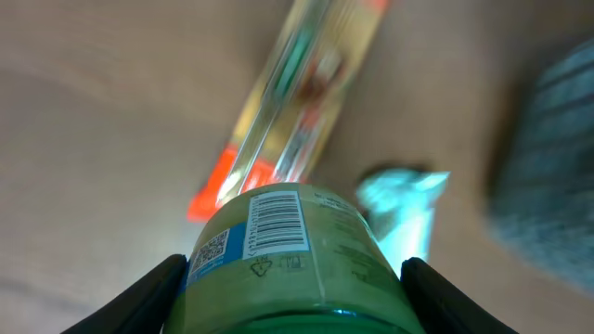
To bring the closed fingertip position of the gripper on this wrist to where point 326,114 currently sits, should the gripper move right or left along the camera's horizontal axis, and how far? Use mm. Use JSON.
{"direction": "right", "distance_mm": 30}

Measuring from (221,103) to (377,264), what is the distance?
278mm

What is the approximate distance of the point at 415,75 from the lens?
1.152 ft

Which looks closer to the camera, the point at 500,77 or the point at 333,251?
the point at 333,251

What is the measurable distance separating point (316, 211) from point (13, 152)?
0.349 metres

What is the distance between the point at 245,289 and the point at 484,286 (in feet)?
1.220

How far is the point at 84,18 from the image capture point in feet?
1.015

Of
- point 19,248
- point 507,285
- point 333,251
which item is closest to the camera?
point 333,251

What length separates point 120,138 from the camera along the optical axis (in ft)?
0.997

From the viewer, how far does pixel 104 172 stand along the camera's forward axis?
299 mm

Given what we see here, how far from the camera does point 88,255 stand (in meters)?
0.291

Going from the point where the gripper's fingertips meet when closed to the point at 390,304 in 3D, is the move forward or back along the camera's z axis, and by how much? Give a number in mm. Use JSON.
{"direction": "back", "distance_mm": 29}

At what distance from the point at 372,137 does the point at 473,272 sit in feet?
0.630

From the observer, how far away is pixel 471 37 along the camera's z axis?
365mm

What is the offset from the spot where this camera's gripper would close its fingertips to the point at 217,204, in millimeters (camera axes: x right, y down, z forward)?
(-77, 2, 194)

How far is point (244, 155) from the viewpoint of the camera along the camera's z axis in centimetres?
28.9

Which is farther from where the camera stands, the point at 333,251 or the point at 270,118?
the point at 270,118

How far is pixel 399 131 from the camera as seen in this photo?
343 millimetres

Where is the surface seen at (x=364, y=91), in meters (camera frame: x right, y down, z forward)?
(0.074, -0.086, 0.342)

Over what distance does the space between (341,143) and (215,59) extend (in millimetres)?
163

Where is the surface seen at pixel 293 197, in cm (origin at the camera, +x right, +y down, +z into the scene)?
(-0.2, 0.9, 9.5)

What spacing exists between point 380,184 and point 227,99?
0.185 m

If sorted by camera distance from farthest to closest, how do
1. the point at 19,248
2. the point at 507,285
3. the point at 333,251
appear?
1. the point at 507,285
2. the point at 19,248
3. the point at 333,251

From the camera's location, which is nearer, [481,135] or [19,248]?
[19,248]

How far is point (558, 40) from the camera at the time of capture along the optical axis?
0.380 m

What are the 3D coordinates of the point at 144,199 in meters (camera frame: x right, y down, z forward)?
(-0.156, 0.032, 0.302)

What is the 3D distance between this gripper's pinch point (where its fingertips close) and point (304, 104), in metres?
0.234
